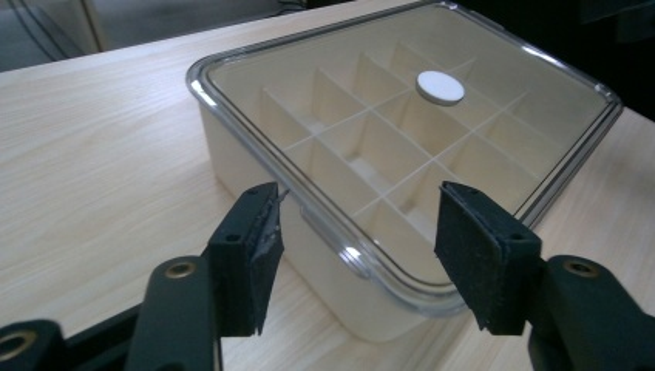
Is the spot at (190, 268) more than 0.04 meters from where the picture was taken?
Yes.
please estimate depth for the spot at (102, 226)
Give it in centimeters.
21 centimeters.
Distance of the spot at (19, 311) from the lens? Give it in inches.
7 inches.
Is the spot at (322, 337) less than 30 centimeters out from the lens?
Yes.
